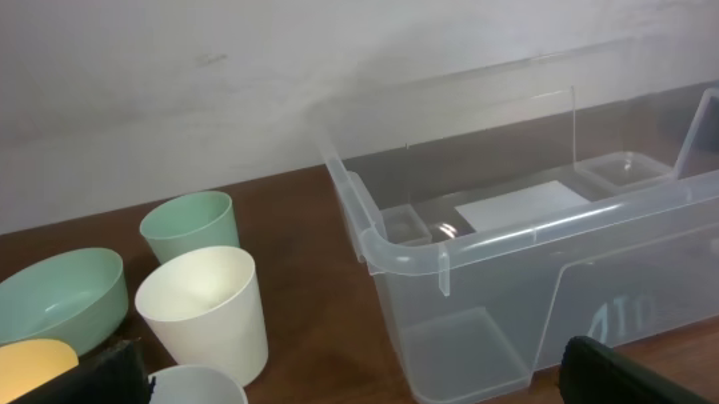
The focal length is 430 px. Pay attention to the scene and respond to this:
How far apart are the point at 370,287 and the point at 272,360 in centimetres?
10.5

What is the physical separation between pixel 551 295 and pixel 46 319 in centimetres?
43.5

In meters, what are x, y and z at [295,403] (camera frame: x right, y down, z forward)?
(-0.043, 0.135, 0.287)

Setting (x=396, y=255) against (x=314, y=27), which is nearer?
(x=396, y=255)

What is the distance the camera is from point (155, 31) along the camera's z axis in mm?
514

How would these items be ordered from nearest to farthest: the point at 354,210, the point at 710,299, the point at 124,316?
the point at 354,210
the point at 710,299
the point at 124,316

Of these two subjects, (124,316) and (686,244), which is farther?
(124,316)

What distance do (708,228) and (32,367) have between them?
17.28 inches

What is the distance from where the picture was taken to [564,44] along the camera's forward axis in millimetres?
629

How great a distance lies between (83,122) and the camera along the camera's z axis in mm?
543

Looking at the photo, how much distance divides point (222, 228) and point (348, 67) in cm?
31.5

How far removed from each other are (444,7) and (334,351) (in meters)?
0.462

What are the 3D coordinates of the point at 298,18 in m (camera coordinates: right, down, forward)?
(-0.076, -0.228, 0.538)

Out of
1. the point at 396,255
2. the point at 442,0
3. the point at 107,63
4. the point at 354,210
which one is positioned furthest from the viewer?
the point at 442,0

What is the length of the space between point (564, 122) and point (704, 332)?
0.253 m

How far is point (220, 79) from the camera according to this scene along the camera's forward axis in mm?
552

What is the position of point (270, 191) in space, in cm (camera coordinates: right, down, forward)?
(-12.0, -1.4, 58.0)

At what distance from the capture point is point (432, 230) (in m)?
0.434

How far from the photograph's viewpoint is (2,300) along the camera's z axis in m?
0.375

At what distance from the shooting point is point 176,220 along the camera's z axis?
39.1 cm

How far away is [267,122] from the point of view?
589 mm

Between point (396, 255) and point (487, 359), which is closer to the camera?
point (396, 255)

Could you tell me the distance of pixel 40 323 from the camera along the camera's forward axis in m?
0.395
